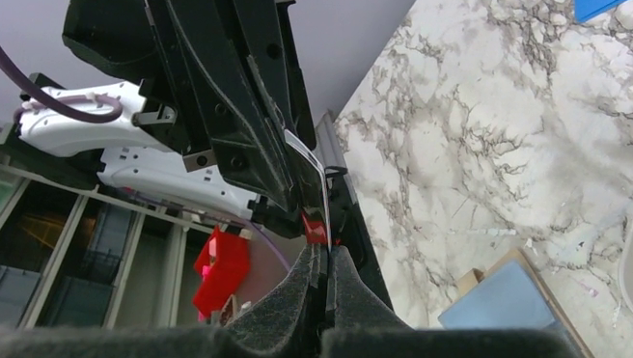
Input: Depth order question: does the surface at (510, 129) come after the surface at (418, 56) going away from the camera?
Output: No.
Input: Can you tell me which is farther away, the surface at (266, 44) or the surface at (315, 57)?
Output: The surface at (315, 57).
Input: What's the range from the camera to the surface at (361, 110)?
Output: 72.7 cm.
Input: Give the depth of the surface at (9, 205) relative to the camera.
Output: 248.5 cm.
